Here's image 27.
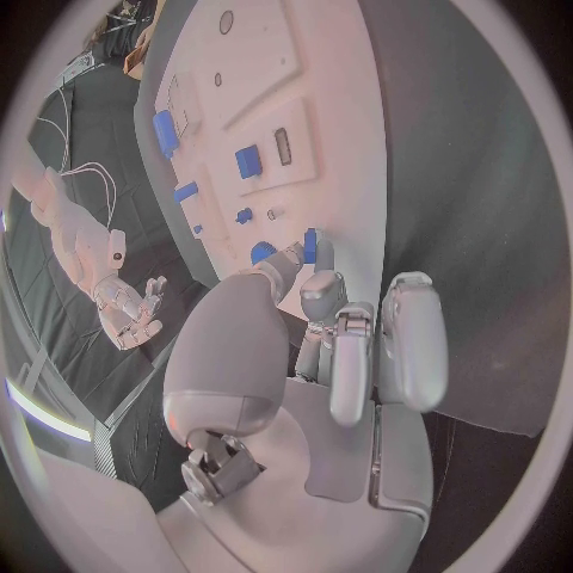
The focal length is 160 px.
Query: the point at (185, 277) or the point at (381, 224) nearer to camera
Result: point at (381, 224)
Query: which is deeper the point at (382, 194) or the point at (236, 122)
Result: point at (236, 122)
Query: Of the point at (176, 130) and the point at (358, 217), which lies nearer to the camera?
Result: point at (358, 217)
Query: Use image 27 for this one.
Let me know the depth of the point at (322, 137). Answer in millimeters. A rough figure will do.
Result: 98
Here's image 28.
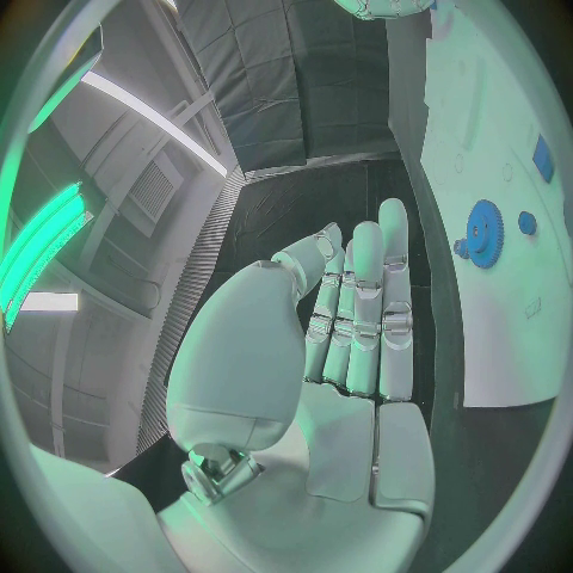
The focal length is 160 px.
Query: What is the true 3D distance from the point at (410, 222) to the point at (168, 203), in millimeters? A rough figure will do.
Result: 2197
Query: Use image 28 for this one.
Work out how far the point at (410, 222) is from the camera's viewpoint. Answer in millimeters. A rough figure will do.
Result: 720
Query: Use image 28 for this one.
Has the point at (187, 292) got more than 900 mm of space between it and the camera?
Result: yes
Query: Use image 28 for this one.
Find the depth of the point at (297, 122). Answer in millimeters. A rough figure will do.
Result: 887
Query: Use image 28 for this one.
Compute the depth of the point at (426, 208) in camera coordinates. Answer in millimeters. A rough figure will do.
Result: 256
